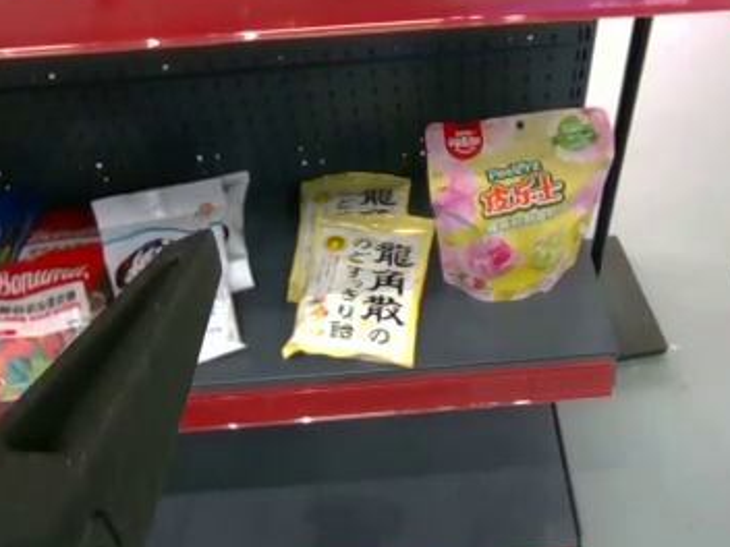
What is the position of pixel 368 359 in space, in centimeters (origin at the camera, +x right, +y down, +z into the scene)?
(0.6, 8.6, 67.9)

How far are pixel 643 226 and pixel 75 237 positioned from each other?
1.051 m

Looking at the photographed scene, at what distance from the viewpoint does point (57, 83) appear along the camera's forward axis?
30.53 inches

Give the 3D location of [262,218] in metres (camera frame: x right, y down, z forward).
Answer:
(-0.119, -0.065, 0.838)

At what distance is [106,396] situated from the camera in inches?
3.57

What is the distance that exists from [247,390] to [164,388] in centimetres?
59.4

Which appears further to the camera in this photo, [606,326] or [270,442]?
[270,442]

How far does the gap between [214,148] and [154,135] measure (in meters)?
0.068

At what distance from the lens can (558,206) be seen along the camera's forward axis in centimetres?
63.8

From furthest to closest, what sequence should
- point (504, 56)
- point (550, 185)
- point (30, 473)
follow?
point (504, 56) > point (550, 185) > point (30, 473)

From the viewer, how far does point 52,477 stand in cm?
7.9

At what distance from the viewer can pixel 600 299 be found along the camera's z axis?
27.92 inches

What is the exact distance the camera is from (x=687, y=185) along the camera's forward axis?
1.408 metres

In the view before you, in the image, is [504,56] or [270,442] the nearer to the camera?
[504,56]

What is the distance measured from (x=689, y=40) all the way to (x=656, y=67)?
5.19 inches

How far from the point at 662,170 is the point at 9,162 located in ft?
3.997

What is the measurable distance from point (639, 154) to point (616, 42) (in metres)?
0.270

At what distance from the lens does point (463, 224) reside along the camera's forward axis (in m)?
0.651

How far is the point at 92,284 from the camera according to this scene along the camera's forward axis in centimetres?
74.0

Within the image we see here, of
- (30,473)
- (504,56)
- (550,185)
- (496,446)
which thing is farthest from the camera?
(496,446)

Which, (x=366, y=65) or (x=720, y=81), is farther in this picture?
(x=720, y=81)

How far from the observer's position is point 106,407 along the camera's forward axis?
0.089m

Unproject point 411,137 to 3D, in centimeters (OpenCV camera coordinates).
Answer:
(6.0, -16.3, 83.0)
